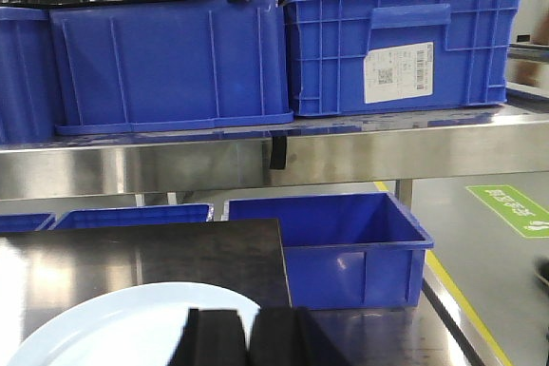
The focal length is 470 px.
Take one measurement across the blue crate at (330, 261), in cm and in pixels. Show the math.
Actual span ~ 29.8 cm
Endpoints: (327, 196), (333, 308)
Span in pixels = sqrt((333 - 327)**2 + (308 - 196)**2) = 112 px
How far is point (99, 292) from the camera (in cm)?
44.1
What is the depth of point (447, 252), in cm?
189.3
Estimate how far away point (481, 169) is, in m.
0.538
